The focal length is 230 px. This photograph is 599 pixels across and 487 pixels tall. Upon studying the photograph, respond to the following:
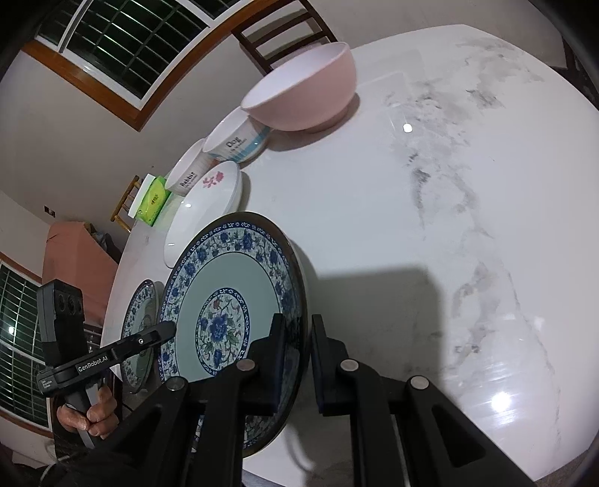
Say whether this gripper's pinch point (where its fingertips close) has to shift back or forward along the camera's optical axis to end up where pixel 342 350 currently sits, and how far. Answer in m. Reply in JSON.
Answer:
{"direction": "back", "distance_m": 0.042}

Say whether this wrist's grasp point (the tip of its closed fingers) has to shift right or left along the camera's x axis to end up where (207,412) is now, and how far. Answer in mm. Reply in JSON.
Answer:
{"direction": "left", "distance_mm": 27}

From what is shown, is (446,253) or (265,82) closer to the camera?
(446,253)

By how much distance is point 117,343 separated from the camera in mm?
148

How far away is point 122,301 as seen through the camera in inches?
19.14

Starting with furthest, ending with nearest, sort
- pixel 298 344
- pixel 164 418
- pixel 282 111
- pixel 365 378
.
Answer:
pixel 282 111, pixel 298 344, pixel 365 378, pixel 164 418

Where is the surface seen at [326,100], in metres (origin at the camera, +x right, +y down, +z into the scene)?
(0.030, -0.157, 0.187)

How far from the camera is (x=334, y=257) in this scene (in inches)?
6.72

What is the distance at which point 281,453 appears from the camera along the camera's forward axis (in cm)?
12.3

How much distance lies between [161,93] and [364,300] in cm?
138.7

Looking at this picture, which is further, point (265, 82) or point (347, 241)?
point (265, 82)

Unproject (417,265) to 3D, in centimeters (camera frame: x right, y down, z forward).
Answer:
(7.7, 0.4, 13.1)

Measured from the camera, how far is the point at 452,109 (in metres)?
0.15

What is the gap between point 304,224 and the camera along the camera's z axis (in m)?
0.20

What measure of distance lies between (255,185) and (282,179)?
1.83 inches

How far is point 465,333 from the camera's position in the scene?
9.7 cm

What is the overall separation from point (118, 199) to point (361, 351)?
2.17 metres

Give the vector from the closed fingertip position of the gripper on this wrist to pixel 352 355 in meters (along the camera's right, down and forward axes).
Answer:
(0.034, 0.024, 0.003)

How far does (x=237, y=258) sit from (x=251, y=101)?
0.21 metres

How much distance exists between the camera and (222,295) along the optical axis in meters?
0.19

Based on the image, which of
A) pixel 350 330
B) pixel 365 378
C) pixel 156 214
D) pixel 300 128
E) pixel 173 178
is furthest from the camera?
pixel 156 214

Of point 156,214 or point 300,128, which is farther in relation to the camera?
point 156,214

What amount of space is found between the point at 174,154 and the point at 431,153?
1.51 m

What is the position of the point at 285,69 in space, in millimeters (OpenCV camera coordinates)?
(-14, -268, 244)

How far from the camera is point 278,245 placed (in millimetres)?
146

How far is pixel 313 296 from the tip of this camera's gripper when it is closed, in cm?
4.0

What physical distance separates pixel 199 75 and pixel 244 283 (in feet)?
3.97
